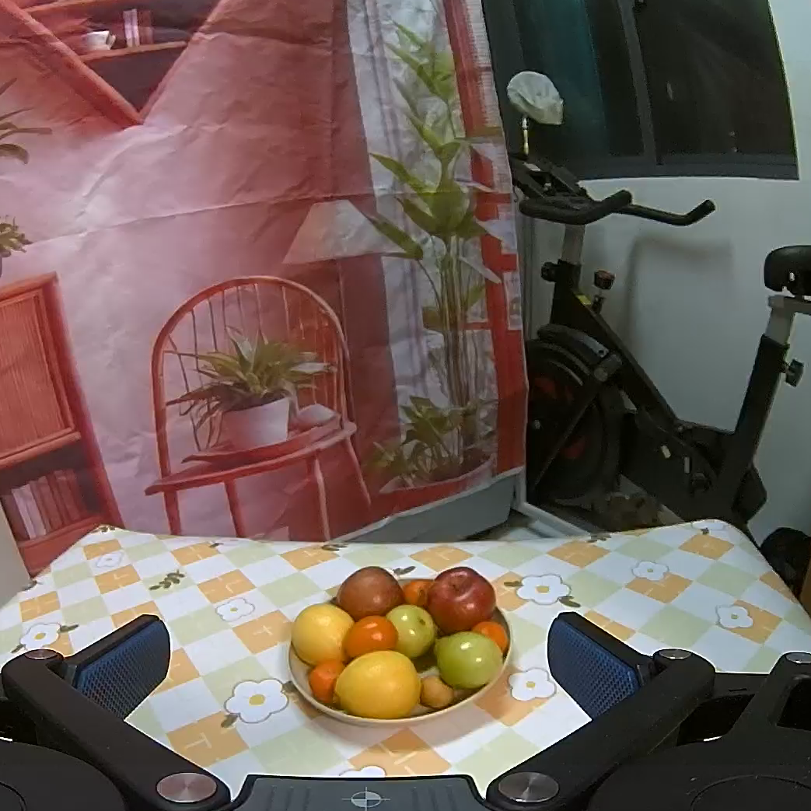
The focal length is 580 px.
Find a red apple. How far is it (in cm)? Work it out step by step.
Location: (461, 599)
Edge pixels: (432, 615), (488, 581)
Span in pixels = sqrt((488 - 432)^2 + (615 - 581)^2) = 66 px
Physical span ≈ 5.7 cm
Distance = focal length * physical span / span in pixels = 580 * 5.7 / 66 = 50.1 cm
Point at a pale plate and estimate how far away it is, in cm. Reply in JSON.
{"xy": [301, 669], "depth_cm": 47.7}
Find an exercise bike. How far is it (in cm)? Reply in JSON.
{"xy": [603, 424], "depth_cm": 137.5}
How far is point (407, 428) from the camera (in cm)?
132.7
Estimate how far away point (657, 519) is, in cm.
146.9
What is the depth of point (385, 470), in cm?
132.6
